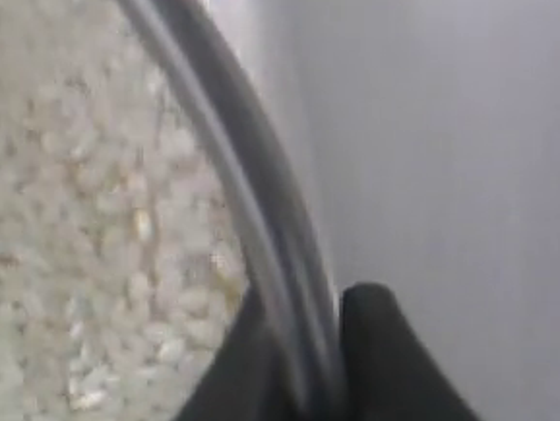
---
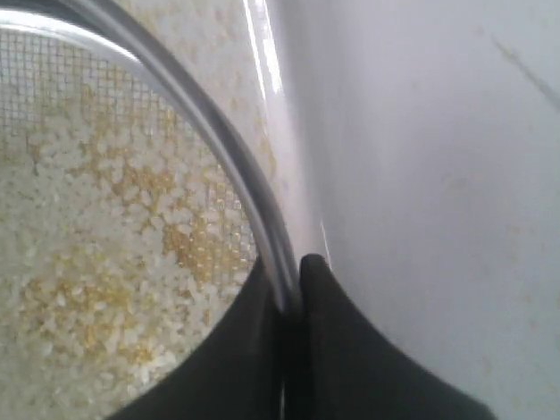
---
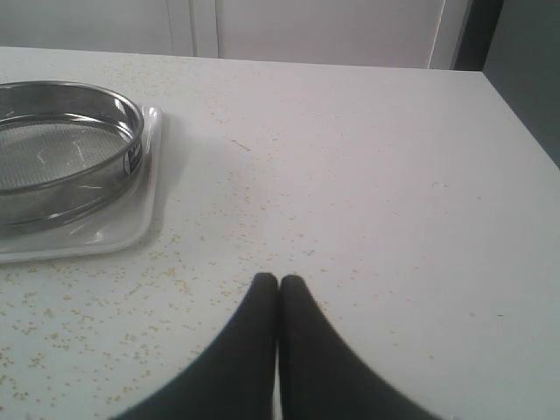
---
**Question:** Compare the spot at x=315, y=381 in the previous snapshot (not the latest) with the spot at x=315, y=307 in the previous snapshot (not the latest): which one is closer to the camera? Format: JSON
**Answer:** {"estimate": "spot at x=315, y=381 in the previous snapshot (not the latest)"}

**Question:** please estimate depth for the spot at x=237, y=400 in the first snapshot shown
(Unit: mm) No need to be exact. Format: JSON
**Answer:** {"estimate_mm": 96}

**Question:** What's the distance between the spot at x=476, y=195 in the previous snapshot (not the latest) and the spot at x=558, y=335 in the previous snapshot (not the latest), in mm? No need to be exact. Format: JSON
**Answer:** {"estimate_mm": 61}

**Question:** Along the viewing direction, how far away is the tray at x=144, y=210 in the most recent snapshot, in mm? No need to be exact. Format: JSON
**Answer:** {"estimate_mm": 382}

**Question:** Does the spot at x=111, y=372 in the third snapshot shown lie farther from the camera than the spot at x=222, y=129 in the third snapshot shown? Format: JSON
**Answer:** {"estimate": false}

